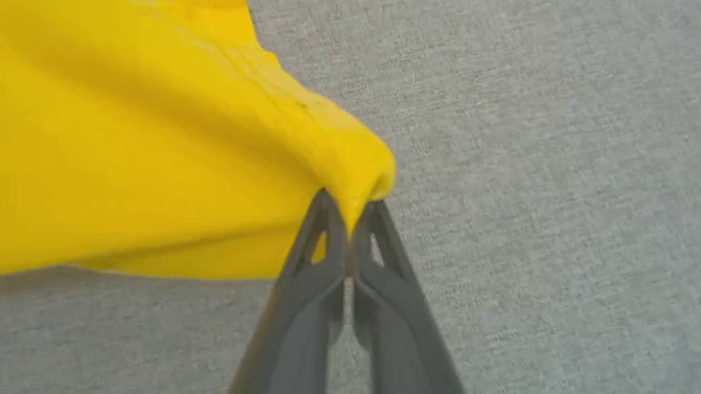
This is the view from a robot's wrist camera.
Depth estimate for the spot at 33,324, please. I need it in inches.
5.9 inches

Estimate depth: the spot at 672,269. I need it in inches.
6.4 inches

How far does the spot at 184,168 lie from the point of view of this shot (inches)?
5.9 inches

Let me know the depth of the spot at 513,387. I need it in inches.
6.0 inches

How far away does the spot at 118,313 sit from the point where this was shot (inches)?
6.0 inches

